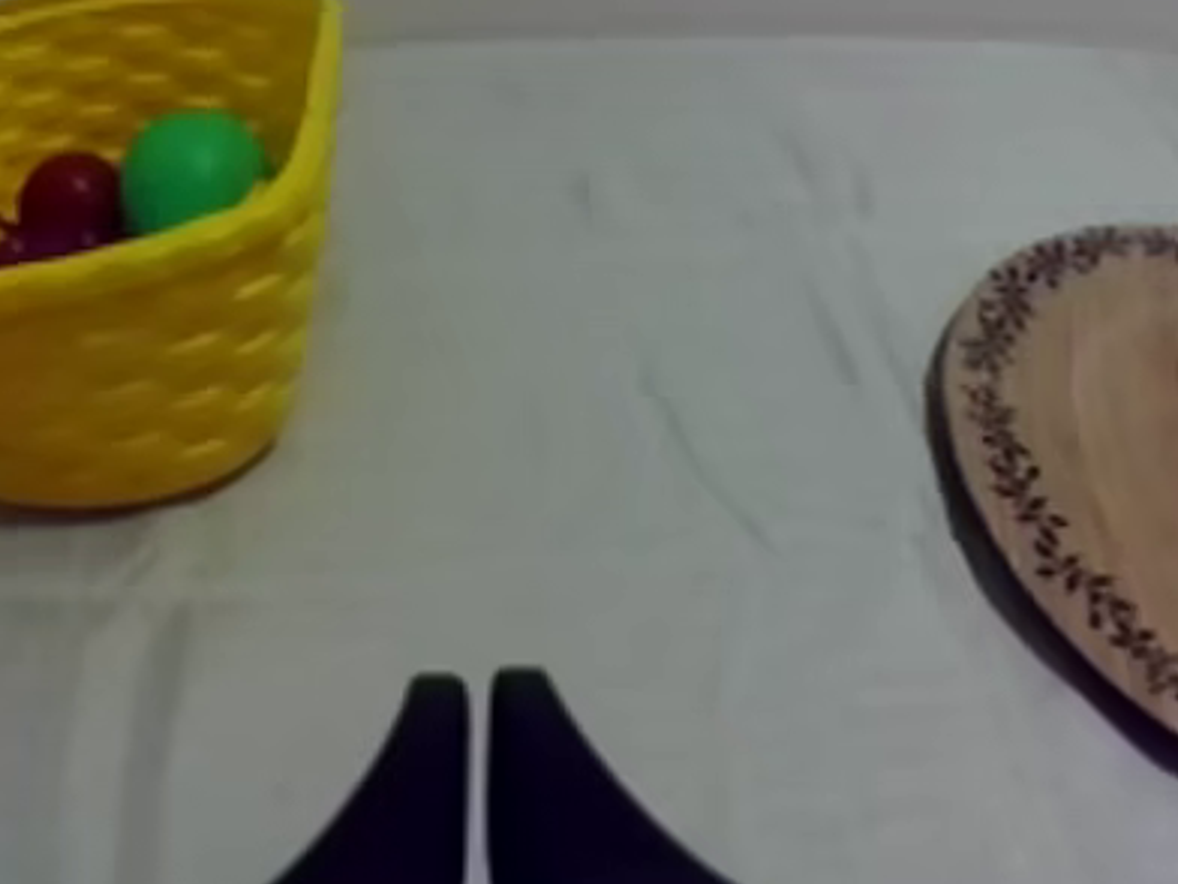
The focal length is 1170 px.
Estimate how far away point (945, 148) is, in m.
0.522
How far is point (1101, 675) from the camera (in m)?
0.301
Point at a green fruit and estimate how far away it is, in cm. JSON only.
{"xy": [193, 166], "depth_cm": 43.7}
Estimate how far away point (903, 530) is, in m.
0.355
